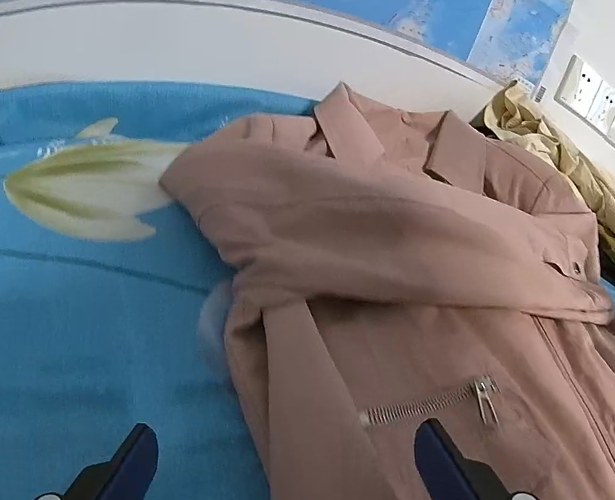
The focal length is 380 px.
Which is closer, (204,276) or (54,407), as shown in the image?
(54,407)

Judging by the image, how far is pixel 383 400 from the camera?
0.162 m

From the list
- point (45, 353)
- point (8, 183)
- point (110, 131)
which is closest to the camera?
point (45, 353)

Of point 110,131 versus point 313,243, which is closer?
point 313,243

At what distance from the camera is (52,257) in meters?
0.184

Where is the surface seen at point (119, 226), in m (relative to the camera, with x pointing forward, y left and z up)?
(0.219, 0.118, 0.019)

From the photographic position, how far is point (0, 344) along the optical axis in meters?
0.133

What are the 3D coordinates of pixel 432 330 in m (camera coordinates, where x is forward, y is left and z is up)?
(0.209, -0.073, -0.044)

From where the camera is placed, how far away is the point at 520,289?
24.4 cm

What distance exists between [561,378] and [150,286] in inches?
10.65

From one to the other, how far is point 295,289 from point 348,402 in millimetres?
67

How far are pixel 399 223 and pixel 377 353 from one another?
0.262ft

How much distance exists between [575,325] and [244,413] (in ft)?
0.949

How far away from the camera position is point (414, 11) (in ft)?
1.185

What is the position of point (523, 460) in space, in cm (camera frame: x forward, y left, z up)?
(15.4, -11.8, -10.4)

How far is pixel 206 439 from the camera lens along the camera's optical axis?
5.31 inches

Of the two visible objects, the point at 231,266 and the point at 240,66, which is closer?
the point at 231,266

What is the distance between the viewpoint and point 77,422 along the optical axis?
121mm

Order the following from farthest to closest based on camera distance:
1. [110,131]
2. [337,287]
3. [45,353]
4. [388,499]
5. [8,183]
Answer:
[110,131] > [8,183] > [337,287] > [45,353] > [388,499]

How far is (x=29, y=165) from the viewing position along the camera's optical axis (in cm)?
25.0

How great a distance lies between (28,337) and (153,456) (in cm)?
10.2

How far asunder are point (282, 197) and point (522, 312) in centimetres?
19.6

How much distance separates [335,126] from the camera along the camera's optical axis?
34.4 centimetres
